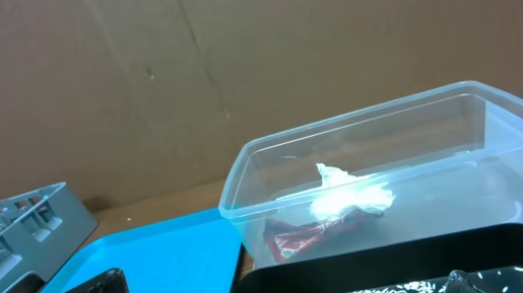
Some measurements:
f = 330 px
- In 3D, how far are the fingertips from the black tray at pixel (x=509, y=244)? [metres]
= 0.263
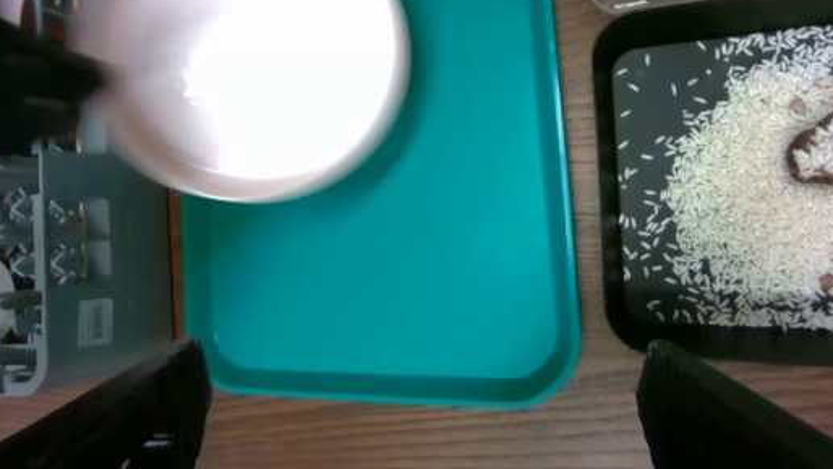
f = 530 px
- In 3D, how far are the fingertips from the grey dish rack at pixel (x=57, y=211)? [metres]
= 0.373
